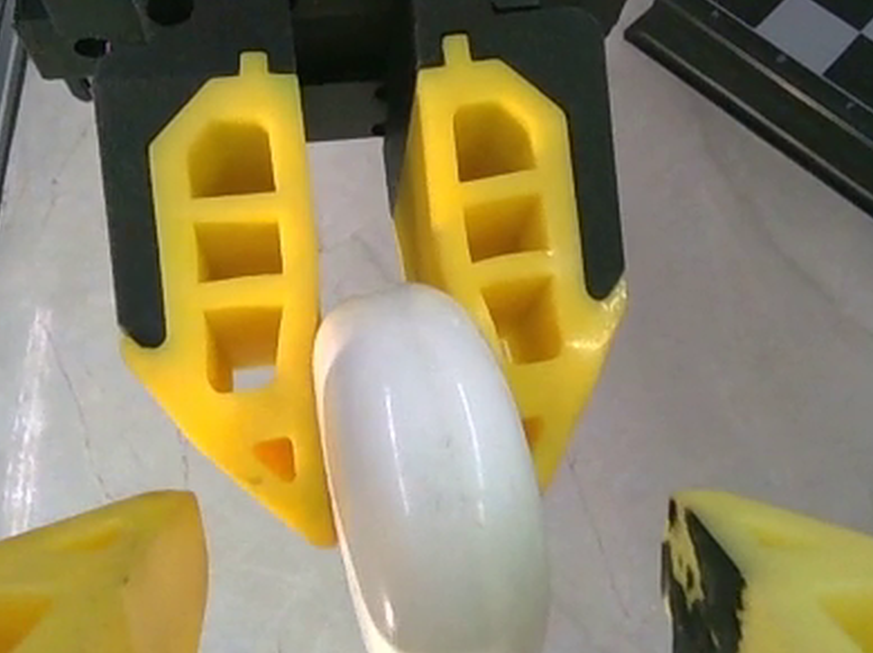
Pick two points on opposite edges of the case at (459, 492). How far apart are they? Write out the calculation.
Real size ≈ 2.3 cm
Endpoints: (335, 517), (535, 477)
Apparent size = √((535 - 335)² + (517 - 477)²) = 204 px
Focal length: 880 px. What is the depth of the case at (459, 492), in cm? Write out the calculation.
Distance = focal length · real size / apparent size = 880 · 2.3 / 204 = 9.9 cm
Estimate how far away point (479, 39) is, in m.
0.12
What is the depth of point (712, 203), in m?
0.44
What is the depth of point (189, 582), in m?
0.09
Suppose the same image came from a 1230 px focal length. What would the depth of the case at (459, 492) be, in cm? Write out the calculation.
Distance = focal length · real size / apparent size = 1230 · 2.3 / 204 = 13.9 cm
